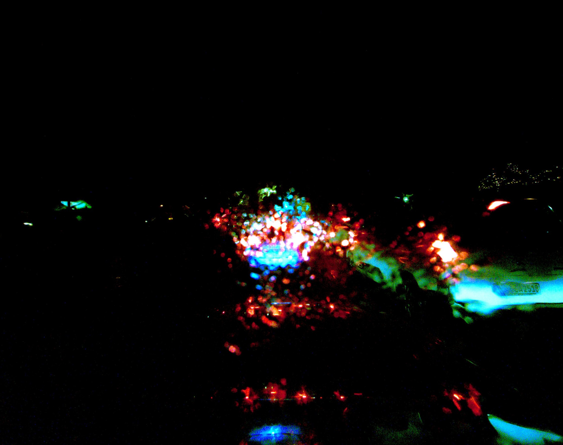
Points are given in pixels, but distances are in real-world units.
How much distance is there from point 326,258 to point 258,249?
4077 mm

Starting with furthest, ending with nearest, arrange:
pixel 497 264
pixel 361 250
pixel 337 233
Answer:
pixel 337 233
pixel 361 250
pixel 497 264

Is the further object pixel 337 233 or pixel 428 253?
pixel 337 233

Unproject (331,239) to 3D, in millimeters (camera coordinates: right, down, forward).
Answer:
(2141, 842, 9872)

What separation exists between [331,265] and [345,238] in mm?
2730

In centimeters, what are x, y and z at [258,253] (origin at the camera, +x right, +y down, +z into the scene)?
(-73, 87, 578)

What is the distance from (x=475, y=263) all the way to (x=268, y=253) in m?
4.20

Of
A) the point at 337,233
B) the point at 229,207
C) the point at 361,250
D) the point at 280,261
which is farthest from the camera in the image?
the point at 229,207

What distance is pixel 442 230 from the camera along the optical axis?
273 cm

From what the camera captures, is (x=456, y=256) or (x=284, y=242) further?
(x=284, y=242)

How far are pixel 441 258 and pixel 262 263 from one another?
3992 millimetres

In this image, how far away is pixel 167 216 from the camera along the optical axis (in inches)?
728

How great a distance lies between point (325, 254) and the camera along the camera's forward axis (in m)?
10.0

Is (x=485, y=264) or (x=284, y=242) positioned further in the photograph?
(x=284, y=242)

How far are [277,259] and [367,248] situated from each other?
2277 mm

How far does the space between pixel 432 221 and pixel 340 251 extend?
711 centimetres

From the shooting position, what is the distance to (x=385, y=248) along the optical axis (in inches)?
156

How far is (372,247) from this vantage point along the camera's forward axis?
4571mm

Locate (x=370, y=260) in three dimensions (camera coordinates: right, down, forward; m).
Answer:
(1.87, 0.85, 4.64)

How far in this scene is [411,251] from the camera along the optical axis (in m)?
3.18

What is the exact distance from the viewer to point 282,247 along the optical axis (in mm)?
5722

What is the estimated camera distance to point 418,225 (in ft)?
9.59

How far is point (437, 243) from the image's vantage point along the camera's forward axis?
107 inches
